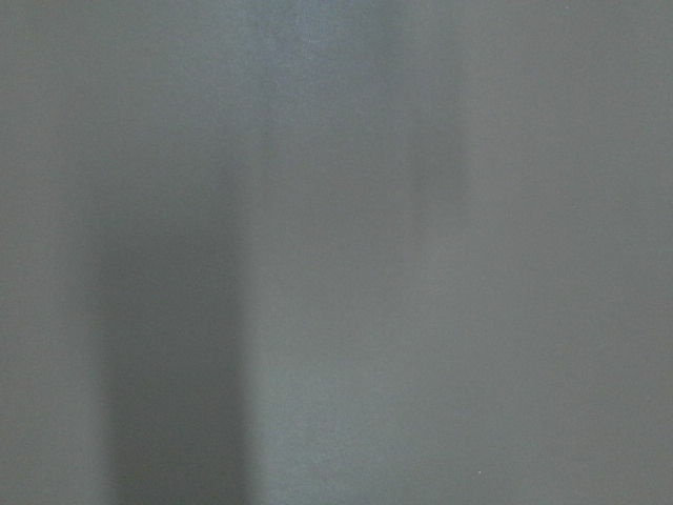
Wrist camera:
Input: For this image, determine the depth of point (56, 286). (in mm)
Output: about 320 mm
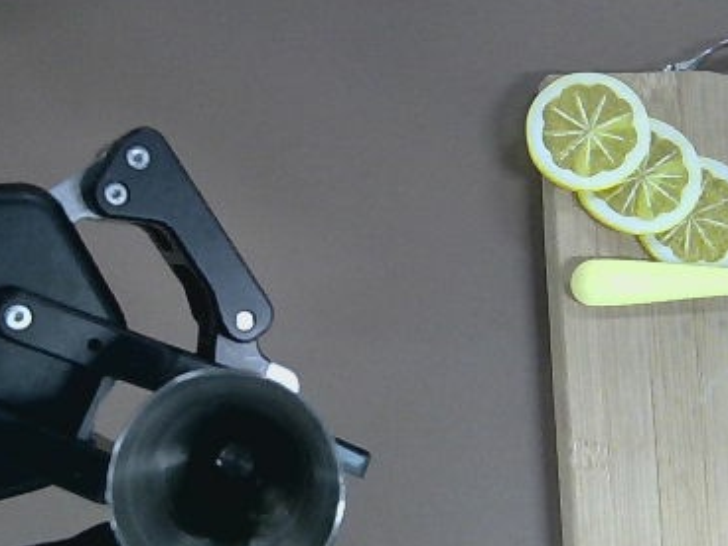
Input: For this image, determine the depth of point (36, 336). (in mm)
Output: about 199 mm
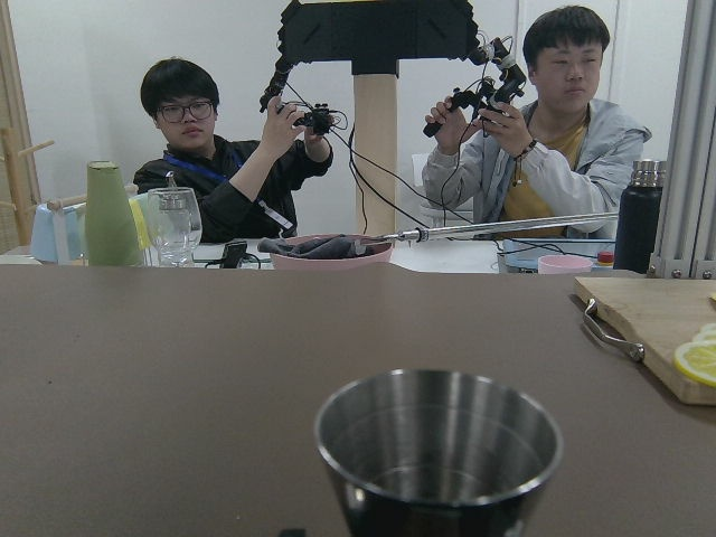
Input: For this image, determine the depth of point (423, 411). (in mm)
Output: about 122 mm
